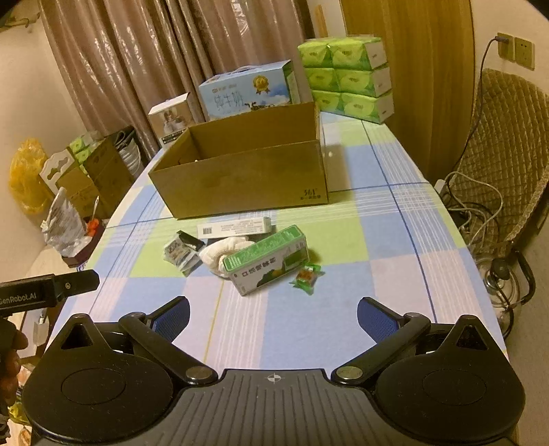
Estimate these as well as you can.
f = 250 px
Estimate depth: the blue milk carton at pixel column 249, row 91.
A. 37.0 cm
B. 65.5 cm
B. 65.5 cm
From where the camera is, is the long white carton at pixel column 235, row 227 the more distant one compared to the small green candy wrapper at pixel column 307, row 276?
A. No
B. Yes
B. Yes
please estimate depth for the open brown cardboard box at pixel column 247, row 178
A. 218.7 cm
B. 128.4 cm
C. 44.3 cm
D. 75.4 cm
C. 44.3 cm
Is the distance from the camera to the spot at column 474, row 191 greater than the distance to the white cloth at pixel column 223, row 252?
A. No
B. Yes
B. Yes
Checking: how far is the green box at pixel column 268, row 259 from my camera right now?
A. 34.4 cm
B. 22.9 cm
A. 34.4 cm
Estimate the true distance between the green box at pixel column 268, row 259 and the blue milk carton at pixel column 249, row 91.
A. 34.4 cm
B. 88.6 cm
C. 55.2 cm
C. 55.2 cm
